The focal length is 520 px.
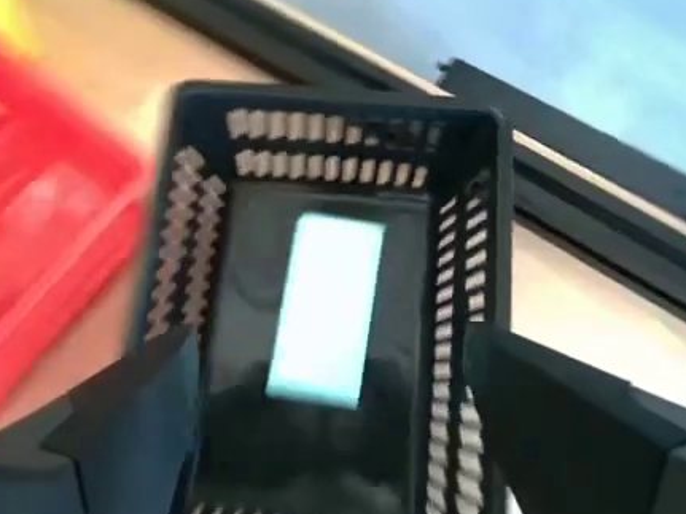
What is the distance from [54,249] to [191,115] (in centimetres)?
9.5

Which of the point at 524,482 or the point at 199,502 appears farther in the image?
the point at 199,502

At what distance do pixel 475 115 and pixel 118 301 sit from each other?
6.43 inches

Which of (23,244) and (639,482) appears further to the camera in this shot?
(23,244)

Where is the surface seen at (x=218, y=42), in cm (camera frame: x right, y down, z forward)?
(-6.2, -10.7, 25.1)

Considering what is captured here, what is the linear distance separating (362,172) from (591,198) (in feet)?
0.310

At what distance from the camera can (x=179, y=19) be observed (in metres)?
0.252

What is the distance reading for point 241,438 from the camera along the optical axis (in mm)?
199

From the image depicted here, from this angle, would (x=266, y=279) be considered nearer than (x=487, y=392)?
No

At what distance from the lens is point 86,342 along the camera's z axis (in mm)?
210

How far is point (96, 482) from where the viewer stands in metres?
0.057

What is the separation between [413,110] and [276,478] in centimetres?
14.7

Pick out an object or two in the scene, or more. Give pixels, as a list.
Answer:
- teal block (325, 309)

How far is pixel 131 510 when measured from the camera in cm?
6.8

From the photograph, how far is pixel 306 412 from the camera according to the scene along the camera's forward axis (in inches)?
8.01

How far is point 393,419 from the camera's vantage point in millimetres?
205

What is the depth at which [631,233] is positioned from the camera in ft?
0.717

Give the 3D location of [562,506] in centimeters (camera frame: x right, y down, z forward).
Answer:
(3.2, 3.7, 7.8)
